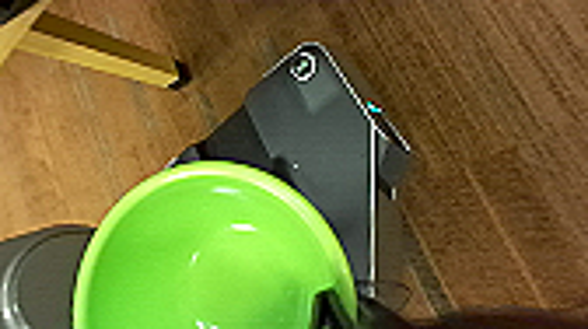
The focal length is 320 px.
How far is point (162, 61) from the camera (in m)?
1.046
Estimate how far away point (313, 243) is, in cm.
16.7
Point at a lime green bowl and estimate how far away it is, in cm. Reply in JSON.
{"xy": [215, 257], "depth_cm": 18.9}
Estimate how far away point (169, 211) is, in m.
0.175
